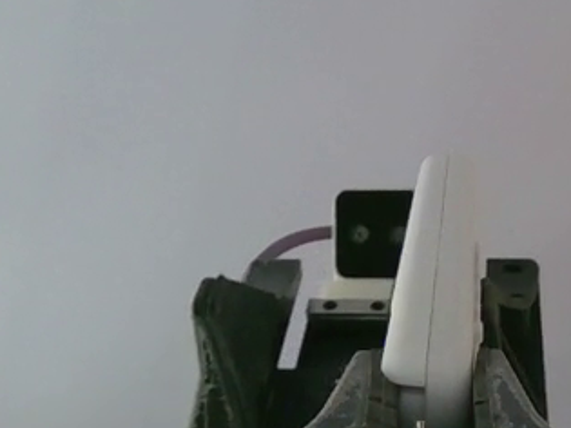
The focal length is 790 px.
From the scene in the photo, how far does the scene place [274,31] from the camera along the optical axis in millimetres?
670

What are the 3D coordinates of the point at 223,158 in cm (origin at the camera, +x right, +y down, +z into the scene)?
(-4.8, -4.6, 69.5)

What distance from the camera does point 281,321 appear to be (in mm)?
284

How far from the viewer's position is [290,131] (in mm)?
686

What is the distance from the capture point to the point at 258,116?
0.685 m

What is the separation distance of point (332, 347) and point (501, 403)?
0.741 ft

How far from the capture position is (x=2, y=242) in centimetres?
72.5

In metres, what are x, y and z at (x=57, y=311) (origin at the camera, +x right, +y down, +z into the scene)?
(-0.192, 0.085, 0.734)

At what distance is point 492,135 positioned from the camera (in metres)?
0.671

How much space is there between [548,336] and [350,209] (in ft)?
1.363

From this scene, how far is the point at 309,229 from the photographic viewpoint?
27.60 inches

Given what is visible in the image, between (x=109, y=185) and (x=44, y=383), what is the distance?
191mm

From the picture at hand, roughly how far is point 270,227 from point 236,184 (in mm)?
47

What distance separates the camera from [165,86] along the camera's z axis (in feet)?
2.253

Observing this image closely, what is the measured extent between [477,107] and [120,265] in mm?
337

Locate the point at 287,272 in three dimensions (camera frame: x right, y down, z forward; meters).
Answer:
(0.002, 0.024, 0.328)

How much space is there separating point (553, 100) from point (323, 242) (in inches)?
9.37

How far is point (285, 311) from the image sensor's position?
0.290 metres
